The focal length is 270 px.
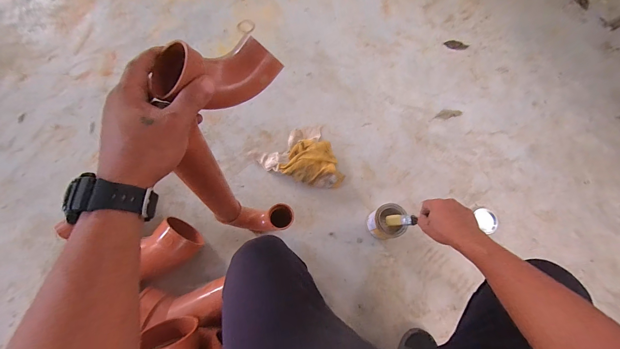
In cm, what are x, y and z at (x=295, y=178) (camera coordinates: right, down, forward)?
(-4.2, 1.2, 79.6)

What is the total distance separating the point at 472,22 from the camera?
100.7cm

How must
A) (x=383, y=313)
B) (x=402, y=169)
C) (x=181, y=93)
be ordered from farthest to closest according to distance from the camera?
(x=402, y=169) > (x=383, y=313) > (x=181, y=93)

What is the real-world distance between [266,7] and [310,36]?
215mm

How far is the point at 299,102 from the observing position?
0.889 meters

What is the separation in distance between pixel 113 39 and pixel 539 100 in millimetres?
1526

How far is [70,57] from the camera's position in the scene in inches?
36.84

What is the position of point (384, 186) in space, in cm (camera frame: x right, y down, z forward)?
(22.6, 3.6, 81.7)

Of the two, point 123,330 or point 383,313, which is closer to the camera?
point 123,330

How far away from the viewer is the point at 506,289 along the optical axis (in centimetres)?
38.2

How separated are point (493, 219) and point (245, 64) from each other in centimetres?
79.0

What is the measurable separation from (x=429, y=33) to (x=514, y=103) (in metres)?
0.389

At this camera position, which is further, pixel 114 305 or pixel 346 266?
pixel 346 266

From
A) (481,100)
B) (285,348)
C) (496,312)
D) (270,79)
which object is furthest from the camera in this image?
(481,100)

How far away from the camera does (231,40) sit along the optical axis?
95.4 cm

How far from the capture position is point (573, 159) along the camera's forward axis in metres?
0.863

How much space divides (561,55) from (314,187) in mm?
993

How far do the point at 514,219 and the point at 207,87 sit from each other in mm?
898

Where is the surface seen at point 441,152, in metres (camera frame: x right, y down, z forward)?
(0.417, -0.068, 0.853)

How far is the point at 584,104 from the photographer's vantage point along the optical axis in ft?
3.056

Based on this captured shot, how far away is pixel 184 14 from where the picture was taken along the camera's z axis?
1015 millimetres

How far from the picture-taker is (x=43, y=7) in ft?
3.329
